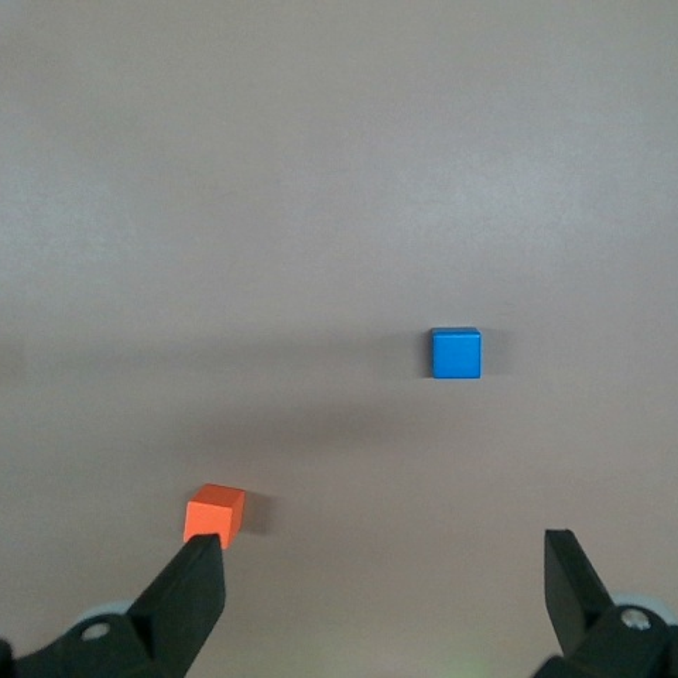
Which way, and how far, should the hand shift sideways to be centered on the blue block?
[A] left by 0.051 m [B] right by 0.051 m
B
How far does the arm still need to advance before the fingertips are even with the blue block?
[A] 0.255 m [B] 0.410 m [C] 0.099 m [D] 0.159 m
B
